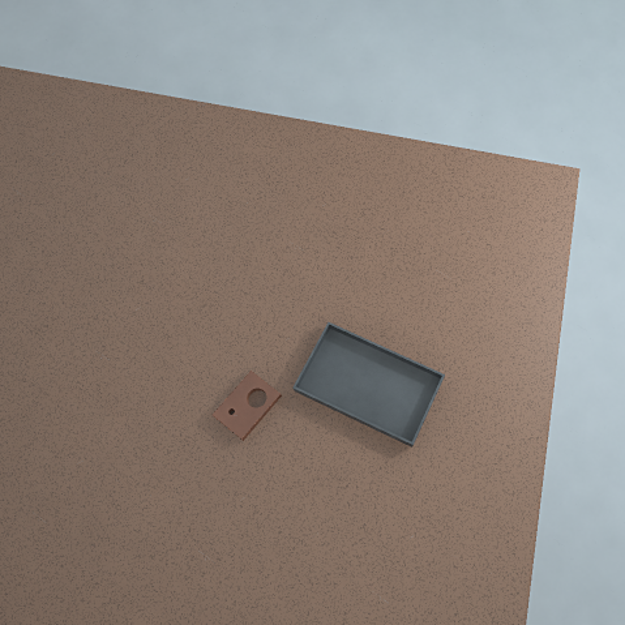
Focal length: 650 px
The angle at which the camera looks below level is 68°.
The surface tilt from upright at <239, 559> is 90°.
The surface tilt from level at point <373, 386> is 0°.
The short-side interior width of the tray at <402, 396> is 0.08 meters.
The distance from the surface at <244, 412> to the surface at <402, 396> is 0.17 meters.
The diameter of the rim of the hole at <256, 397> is 0.02 meters.
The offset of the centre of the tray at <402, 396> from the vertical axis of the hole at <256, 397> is 0.12 meters.
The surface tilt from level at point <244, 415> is 0°.
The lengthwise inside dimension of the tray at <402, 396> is 0.13 meters.
